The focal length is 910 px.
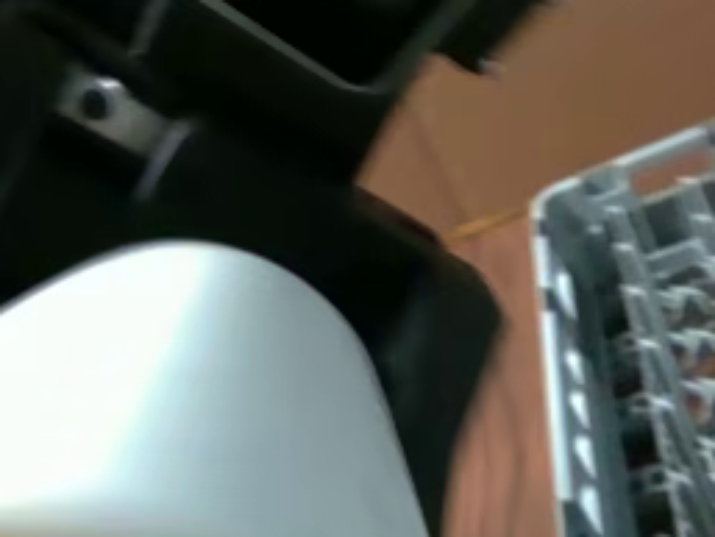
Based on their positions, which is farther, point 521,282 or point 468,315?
point 521,282

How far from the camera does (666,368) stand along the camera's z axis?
0.57 m

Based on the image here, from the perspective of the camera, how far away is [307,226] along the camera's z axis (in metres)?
0.17

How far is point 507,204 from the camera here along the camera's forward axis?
894mm

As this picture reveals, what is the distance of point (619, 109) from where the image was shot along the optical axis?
839 mm

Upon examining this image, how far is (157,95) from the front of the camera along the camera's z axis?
169mm

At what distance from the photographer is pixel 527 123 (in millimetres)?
852

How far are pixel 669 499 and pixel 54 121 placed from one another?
1.398 feet

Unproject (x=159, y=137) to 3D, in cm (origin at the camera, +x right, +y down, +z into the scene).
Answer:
(-3.5, -2.3, 16.5)

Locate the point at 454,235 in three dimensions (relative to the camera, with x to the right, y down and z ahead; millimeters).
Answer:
(100, -33, 918)

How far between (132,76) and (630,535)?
0.40m

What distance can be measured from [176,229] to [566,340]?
430mm

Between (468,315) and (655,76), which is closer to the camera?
(468,315)

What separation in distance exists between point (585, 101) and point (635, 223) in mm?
201

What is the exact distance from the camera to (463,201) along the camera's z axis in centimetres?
89.8

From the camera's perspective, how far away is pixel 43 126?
156 millimetres

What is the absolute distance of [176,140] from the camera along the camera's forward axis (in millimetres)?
164

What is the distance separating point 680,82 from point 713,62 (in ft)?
0.11

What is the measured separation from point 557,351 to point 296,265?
38.7cm

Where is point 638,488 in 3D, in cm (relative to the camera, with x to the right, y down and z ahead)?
(16.0, 12.5, 50.4)
